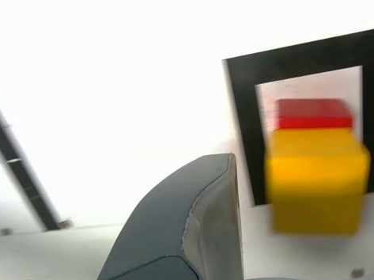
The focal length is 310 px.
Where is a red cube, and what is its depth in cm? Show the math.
Pixel: (314, 114)
Endpoints: (277, 114), (351, 112)
Apparent size = √((351 - 277)² + (114 - 112)²) = 74 px
Actual size ≈ 4.0 cm
Distance from the camera = focal length × actual size / apparent size = 310 × 4.0 / 74 = 16.8 cm
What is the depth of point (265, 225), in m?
0.242
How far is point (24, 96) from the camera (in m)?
0.214
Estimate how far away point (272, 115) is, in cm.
20.1
